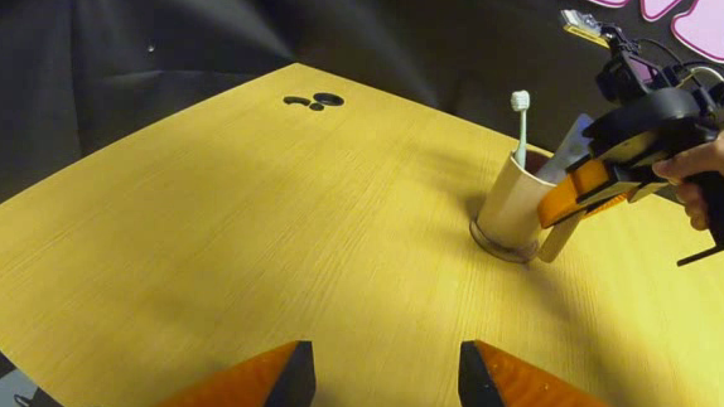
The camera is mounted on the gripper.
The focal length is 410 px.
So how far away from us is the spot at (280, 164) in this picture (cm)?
The depth is 47.3 cm.
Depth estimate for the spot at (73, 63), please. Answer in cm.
It's about 55.2 cm away.
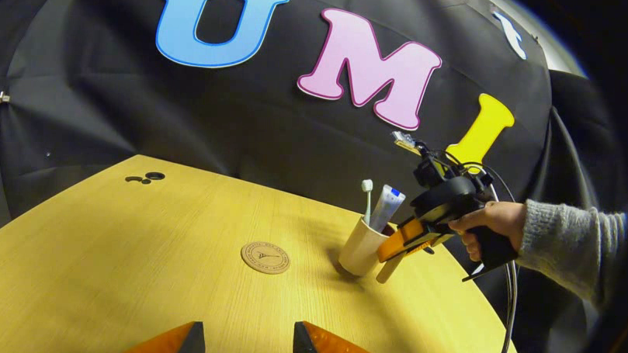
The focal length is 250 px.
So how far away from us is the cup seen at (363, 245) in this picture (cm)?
The depth is 41.5 cm.
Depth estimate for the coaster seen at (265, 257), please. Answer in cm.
It's about 40.7 cm away.
